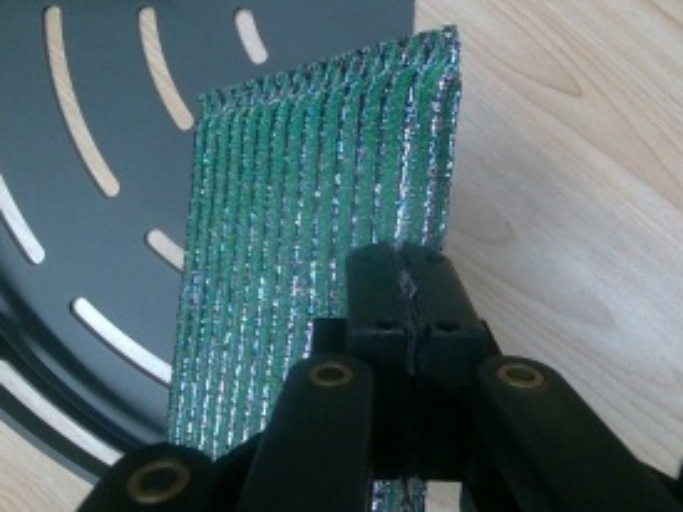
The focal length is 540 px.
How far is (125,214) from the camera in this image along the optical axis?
21.7cm

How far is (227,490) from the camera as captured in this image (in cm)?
6.0

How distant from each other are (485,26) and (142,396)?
0.20m

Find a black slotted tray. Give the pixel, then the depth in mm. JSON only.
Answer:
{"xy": [26, 130], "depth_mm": 222}

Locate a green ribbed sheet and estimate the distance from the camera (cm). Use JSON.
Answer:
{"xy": [311, 205], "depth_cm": 13.6}

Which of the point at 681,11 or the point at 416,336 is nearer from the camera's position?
the point at 416,336

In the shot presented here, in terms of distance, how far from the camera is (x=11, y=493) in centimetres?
20.8

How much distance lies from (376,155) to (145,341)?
0.446 feet

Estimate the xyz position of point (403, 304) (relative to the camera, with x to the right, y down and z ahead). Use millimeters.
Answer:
(10, 8, 87)

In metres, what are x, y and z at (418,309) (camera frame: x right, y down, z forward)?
(0.012, 0.008, 0.086)

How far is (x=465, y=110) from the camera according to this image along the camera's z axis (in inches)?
8.55

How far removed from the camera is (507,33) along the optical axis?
0.22 metres

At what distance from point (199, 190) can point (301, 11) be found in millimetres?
100

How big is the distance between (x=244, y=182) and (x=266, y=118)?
0.02 meters

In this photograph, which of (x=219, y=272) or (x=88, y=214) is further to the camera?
(x=88, y=214)

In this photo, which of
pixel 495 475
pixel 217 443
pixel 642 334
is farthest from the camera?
pixel 642 334

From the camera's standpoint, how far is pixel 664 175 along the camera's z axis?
21.2 cm

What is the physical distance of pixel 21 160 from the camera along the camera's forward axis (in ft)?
0.72

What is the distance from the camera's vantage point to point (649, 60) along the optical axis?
0.711 ft
